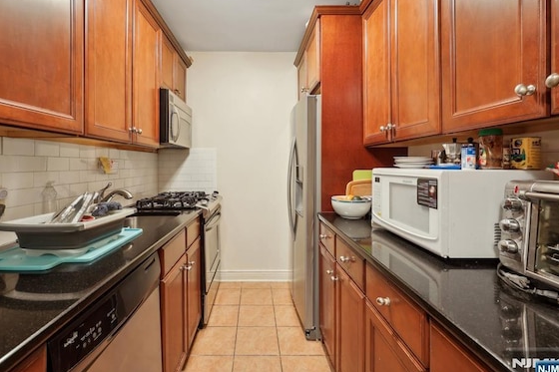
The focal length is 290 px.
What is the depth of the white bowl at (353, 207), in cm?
186.5
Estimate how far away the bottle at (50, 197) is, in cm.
151.3
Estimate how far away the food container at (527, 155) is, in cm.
105.8
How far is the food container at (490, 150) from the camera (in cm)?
115.6
